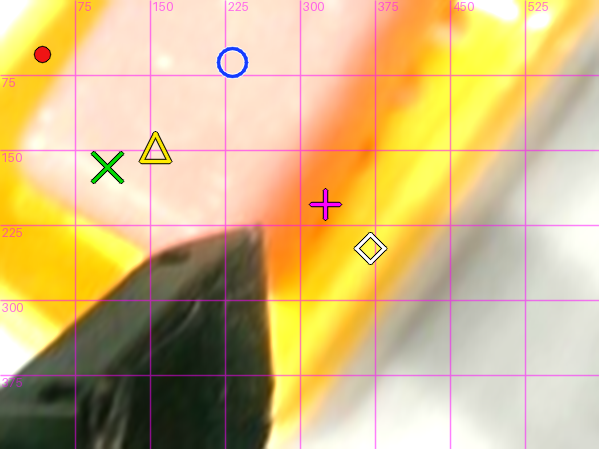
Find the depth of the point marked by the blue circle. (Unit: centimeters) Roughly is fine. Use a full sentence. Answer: The estimated depth of the point marked by the blue circle from the camera is 17 cm.
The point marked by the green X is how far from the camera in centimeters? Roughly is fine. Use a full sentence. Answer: The scene depth at the point marked by the green X is 17 cm.
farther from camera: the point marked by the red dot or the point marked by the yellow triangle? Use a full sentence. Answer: From the camera's viewpoint, the farther of the point marked by the red dot and the point marked by the yellow triangle is the point marked by the red dot.
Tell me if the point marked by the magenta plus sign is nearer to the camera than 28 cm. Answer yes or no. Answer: Yes.
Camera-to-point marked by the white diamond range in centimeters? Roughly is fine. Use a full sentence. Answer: The range from the camera to the point marked by the white diamond is 15 cm.
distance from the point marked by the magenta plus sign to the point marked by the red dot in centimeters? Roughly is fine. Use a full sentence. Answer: The direct distance between the point marked by the magenta plus sign and the point marked by the red dot works out to 7 cm.
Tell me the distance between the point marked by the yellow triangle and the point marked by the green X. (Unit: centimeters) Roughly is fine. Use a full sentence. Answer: The actual distance between the point marked by the yellow triangle and the point marked by the green X is close to 1 cm.
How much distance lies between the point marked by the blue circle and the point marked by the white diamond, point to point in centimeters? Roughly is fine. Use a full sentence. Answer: A string stretched from the point marked by the blue circle to the point marked by the white diamond would measure 4 cm.
